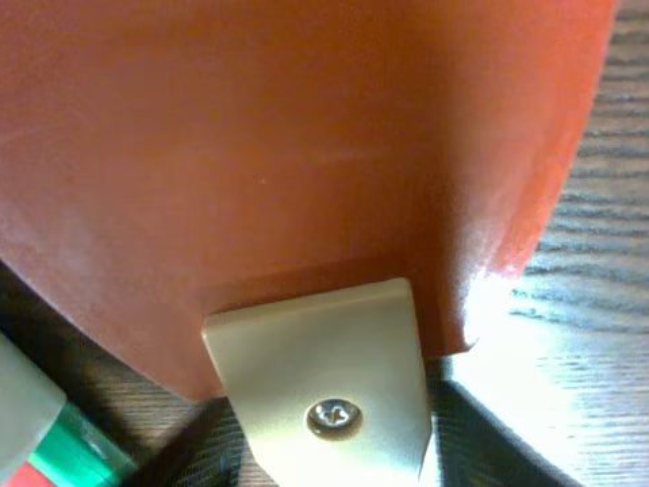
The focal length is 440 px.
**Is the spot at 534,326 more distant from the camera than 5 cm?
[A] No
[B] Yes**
[B] Yes

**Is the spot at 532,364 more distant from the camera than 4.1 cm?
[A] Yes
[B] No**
[A] Yes

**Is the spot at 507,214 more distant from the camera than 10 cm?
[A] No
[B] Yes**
[A] No

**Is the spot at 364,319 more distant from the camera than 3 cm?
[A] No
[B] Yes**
[B] Yes

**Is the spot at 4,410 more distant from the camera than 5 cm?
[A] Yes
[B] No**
[A] Yes

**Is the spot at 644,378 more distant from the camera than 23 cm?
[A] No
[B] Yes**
[A] No

